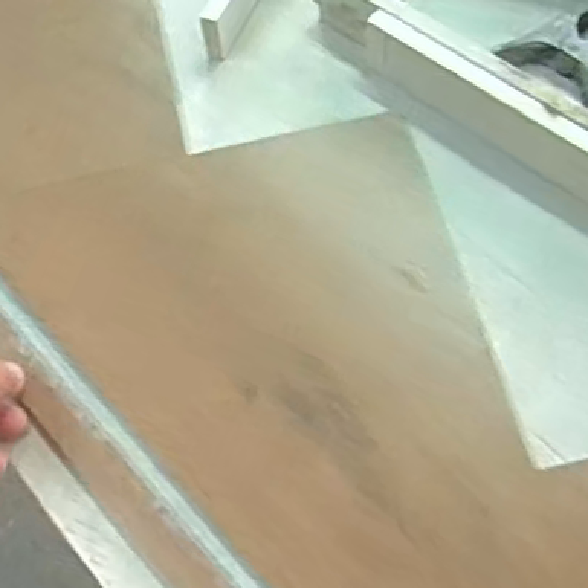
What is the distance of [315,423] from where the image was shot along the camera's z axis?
1.830 feet

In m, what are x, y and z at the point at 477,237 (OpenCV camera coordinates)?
(0.127, -0.040, 0.614)

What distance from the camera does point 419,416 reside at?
21.97 inches

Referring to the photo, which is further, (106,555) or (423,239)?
(423,239)

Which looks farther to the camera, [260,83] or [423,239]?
[260,83]

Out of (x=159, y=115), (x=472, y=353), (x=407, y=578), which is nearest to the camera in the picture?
(x=407, y=578)

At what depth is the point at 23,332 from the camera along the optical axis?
59.2cm

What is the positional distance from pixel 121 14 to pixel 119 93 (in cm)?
8.2

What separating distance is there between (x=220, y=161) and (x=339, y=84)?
0.118m

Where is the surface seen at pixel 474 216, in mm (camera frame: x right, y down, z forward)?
(127, -55, 623)

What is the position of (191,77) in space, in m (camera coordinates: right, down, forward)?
(-0.081, -0.173, 0.689)

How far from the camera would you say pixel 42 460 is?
0.556 meters

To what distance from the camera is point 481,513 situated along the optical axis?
0.530 metres

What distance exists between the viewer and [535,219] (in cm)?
62.9

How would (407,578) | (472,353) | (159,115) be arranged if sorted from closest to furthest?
(407,578) < (472,353) < (159,115)

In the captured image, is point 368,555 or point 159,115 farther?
point 159,115

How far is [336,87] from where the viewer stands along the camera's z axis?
686mm

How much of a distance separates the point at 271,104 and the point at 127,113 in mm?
111

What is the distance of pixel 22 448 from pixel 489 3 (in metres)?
0.506

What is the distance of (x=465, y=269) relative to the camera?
1.974 ft

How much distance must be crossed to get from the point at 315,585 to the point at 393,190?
0.903 ft

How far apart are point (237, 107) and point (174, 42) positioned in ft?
0.285

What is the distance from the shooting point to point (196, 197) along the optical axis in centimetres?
63.7
